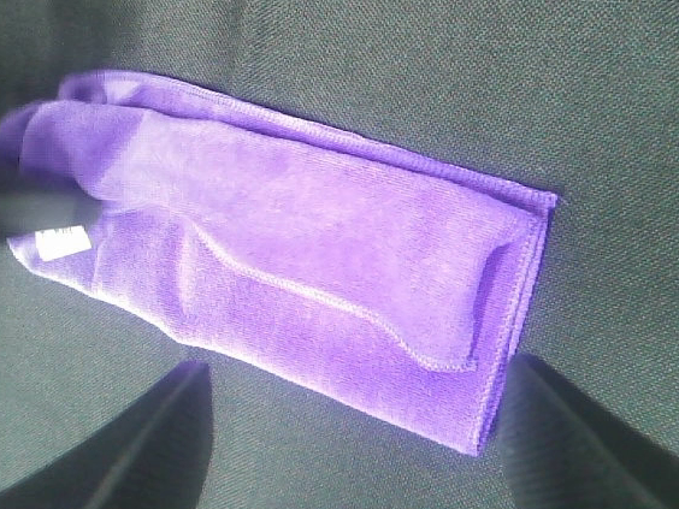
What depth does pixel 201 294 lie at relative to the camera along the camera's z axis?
0.324 metres

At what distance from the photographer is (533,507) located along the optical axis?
0.105 metres

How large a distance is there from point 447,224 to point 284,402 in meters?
0.131

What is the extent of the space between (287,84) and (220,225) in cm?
7.8

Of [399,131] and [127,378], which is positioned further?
[127,378]

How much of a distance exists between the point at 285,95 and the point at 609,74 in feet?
0.484

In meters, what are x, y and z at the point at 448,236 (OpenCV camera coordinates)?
(0.048, -0.008, 0.261)

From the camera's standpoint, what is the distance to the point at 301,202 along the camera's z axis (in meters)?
0.289

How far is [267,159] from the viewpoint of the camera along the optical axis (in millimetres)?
292

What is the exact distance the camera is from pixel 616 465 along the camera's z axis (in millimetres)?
78

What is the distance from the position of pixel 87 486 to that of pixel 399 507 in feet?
0.824

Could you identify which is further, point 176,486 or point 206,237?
point 206,237

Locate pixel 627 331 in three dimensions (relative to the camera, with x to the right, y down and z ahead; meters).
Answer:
(0.121, 0.032, 0.253)

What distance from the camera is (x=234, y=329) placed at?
317 millimetres

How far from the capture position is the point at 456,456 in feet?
0.947

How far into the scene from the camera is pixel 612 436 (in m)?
0.086

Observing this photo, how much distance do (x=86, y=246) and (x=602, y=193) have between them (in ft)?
0.876

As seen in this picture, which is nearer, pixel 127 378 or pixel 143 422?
pixel 143 422

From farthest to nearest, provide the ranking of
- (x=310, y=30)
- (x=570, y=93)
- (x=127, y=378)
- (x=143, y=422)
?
(x=127, y=378), (x=310, y=30), (x=570, y=93), (x=143, y=422)

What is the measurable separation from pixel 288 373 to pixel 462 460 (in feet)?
0.307

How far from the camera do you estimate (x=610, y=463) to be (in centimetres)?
7.9

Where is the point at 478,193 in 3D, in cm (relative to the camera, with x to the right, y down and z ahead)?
(6.0, -2.6, 25.7)

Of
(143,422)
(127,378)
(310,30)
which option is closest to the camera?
(143,422)
